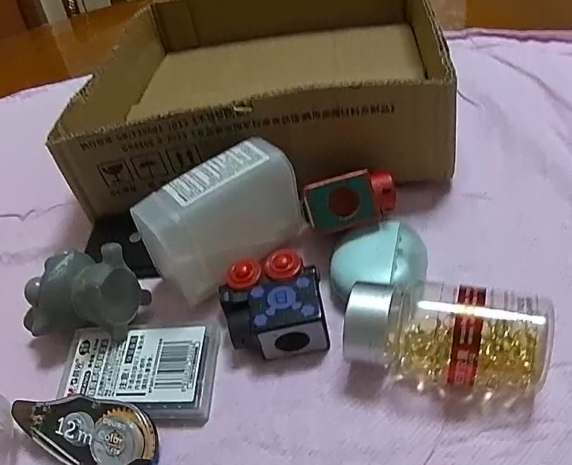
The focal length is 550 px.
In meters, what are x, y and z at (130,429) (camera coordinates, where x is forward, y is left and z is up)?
(0.242, 0.075, -0.090)

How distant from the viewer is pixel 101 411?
9.93 inches

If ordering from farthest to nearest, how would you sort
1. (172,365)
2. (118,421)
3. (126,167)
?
(126,167) > (172,365) > (118,421)

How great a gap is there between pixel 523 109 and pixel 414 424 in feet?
0.90

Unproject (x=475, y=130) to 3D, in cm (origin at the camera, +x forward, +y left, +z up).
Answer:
(38.5, -13.5, 7.9)

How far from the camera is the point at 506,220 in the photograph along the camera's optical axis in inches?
12.52

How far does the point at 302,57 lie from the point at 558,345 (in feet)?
1.10

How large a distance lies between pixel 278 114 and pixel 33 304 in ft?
0.57

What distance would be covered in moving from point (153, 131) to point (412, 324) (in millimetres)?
190

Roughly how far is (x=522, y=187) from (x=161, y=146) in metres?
0.23

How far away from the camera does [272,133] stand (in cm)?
32.1

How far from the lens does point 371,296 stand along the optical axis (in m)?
0.24

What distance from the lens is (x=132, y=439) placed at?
239mm

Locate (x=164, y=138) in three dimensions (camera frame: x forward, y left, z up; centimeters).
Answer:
(32.5, 7.3, 5.8)

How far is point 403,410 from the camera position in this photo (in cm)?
24.3

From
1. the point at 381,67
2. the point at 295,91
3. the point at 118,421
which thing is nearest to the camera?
the point at 118,421

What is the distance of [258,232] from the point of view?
0.30 meters

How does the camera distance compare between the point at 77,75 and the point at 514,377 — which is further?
the point at 77,75

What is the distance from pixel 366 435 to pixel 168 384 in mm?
100

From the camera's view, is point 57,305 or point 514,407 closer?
point 514,407

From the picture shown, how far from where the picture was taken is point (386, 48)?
46.7 centimetres

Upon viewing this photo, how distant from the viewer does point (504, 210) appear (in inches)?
12.73

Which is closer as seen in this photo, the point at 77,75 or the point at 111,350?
the point at 111,350
